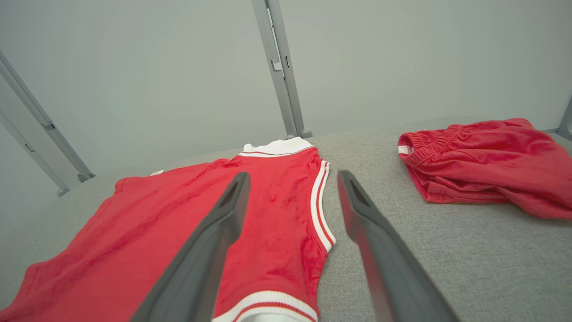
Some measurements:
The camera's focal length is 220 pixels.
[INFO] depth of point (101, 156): 36.7 in
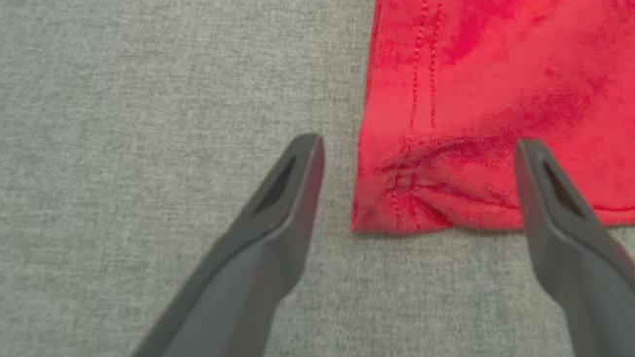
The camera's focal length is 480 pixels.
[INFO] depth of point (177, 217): 5.2 in
